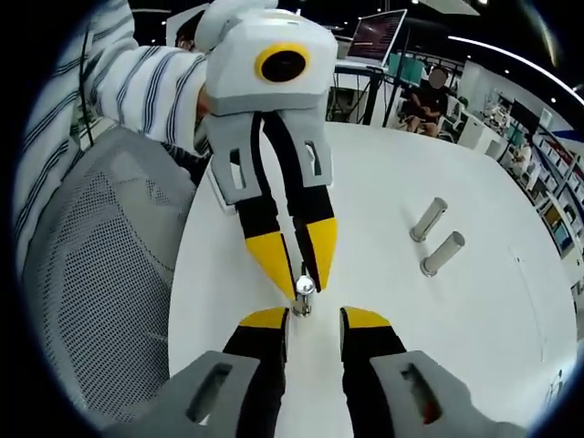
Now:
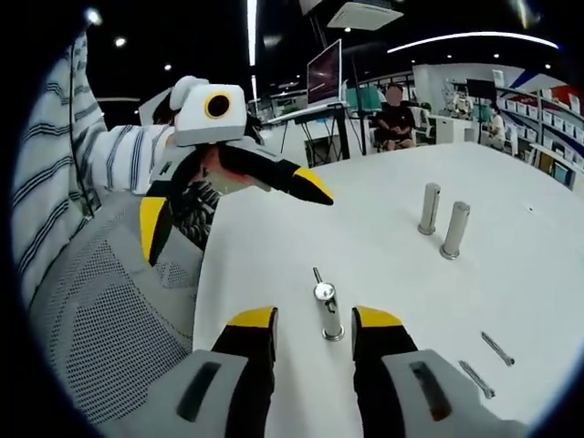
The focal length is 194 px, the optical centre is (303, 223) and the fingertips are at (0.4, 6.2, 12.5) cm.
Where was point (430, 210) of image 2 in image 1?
[428, 221]
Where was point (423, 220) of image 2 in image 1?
[418, 226]
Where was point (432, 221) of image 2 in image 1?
[425, 231]
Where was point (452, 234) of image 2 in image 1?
[438, 254]
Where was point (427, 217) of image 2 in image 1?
[423, 225]
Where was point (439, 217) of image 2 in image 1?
[433, 231]
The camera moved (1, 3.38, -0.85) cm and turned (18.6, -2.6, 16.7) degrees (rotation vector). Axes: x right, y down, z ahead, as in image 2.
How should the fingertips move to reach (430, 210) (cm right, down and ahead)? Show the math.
In image 1: (428, 221)
Lens distortion: too large to triangulate
Depth ~ 20.1 cm
Right of the camera ~ 15.5 cm
Down from the camera ~ -1.7 cm
Offset = (right, down, depth) - fingertips = (15.5, -1.7, 20.1) - (0.4, 6.2, 12.5) = (15.1, -7.9, 7.6) cm
Between the fingers? no
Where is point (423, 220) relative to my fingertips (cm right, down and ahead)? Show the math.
In image 1: (418, 226)
Lens distortion: too large to triangulate
Depth ~ 21.4 cm
Right of the camera ~ 15.3 cm
Down from the camera ~ -0.5 cm
Offset = (right, down, depth) - fingertips = (15.3, -0.5, 21.4) - (0.4, 6.2, 12.5) = (14.9, -6.7, 8.9) cm
Between the fingers? no
